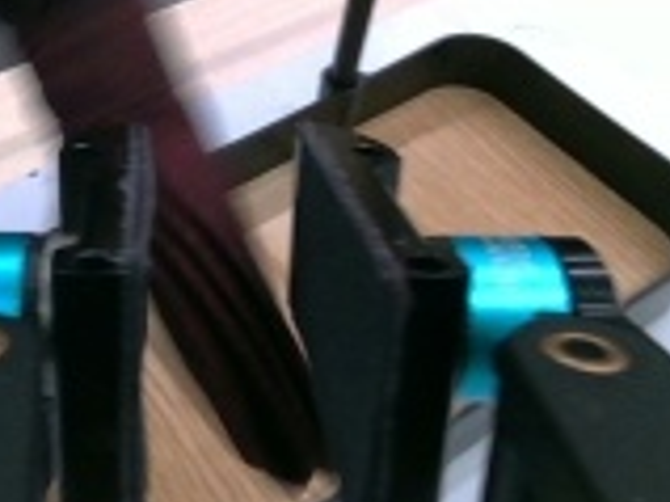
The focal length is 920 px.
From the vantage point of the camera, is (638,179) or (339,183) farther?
(638,179)

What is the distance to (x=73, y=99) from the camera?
10.3 centimetres

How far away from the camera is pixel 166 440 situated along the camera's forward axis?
0.230 meters

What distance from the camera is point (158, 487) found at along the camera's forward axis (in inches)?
8.75

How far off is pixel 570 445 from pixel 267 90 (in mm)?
273

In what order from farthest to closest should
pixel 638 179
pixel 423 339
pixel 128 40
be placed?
pixel 638 179
pixel 128 40
pixel 423 339

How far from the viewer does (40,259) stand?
82mm

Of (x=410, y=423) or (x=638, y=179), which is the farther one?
(x=638, y=179)

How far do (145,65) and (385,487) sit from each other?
5.2cm

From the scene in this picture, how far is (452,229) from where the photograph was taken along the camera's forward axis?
0.279 metres

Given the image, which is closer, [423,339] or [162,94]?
[423,339]

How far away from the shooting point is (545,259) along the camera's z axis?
0.087 meters

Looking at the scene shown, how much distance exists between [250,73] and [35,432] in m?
0.305

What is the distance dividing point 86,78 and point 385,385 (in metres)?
0.049

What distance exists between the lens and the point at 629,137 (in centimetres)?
28.1

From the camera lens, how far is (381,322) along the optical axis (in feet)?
0.272

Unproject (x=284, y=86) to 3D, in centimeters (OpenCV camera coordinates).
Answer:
(-1.9, -5.9, 32.9)

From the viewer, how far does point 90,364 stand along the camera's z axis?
0.252 ft

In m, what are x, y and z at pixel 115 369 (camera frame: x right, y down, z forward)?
(-0.019, 0.010, 0.077)

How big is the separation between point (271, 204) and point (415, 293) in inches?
7.80

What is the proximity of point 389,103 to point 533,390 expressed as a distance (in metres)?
0.238

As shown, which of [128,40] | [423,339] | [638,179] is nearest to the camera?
[423,339]

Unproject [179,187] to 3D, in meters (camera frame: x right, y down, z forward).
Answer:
(-0.019, -0.008, 0.109)
